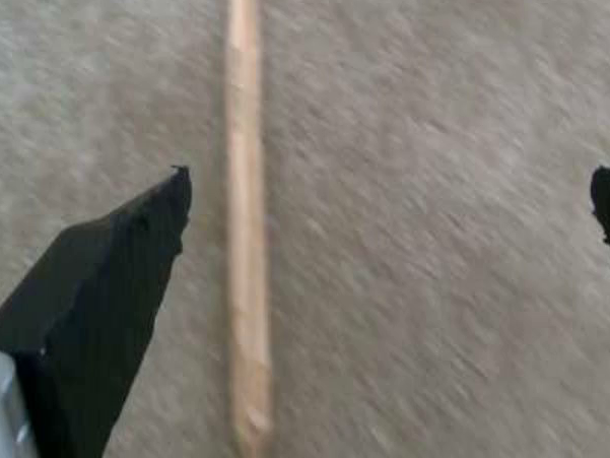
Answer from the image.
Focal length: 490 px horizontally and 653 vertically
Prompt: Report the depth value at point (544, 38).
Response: 27.3 centimetres.

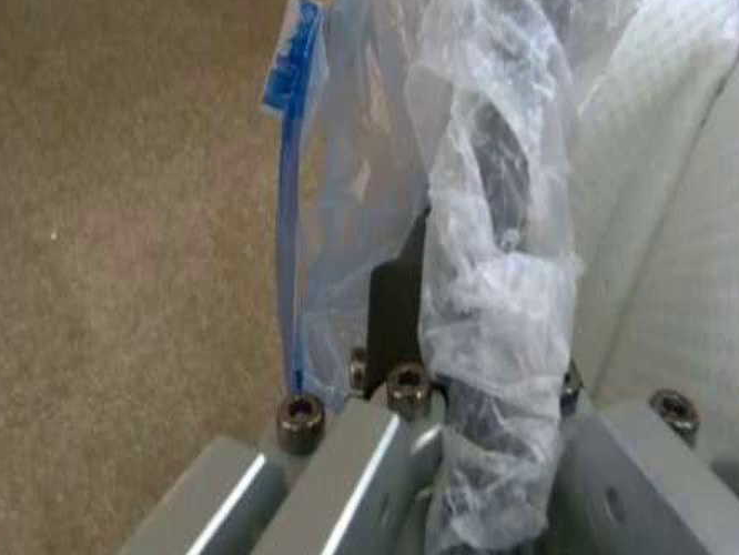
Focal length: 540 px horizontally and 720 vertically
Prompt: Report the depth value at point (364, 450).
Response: 8.4 centimetres.

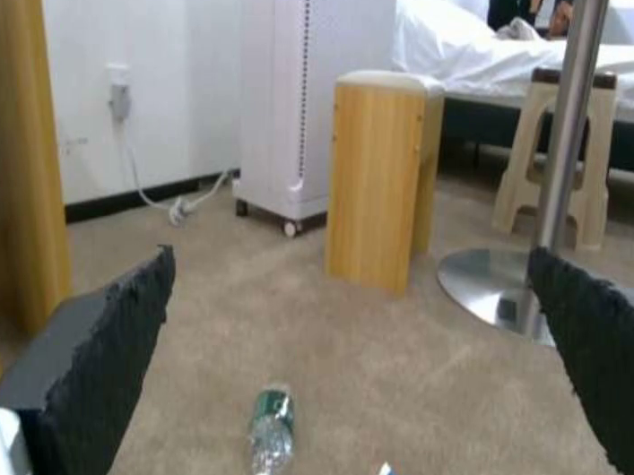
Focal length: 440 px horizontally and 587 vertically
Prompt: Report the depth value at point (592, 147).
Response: 152.1 centimetres.

